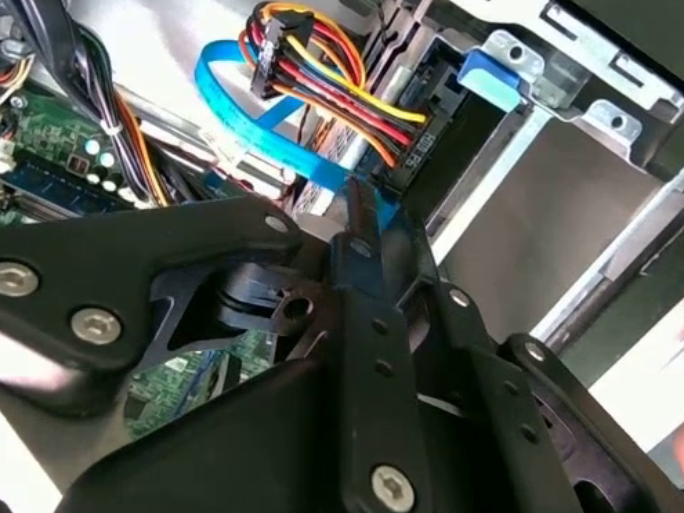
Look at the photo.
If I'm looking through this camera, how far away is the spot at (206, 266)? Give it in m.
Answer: 0.097 m.
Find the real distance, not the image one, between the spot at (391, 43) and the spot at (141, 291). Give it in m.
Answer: 0.145 m.
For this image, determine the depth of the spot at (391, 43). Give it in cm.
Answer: 19.2 cm.
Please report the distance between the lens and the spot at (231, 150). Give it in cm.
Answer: 25.5 cm.
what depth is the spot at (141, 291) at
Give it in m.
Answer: 0.081 m.
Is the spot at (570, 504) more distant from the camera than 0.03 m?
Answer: Yep.
